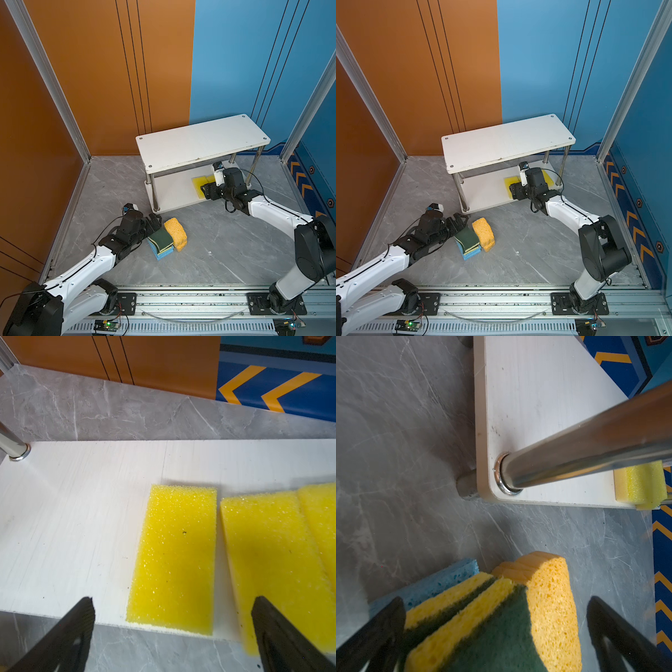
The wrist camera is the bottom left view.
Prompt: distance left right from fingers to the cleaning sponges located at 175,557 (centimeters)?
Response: To be in line with the cleaning sponges located at 175,557, the fingertips should slide 0.1 centimeters to the right.

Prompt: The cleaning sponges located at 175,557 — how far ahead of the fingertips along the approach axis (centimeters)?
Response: The approach depth from the fingertips to the cleaning sponges located at 175,557 is about 6.1 centimeters.

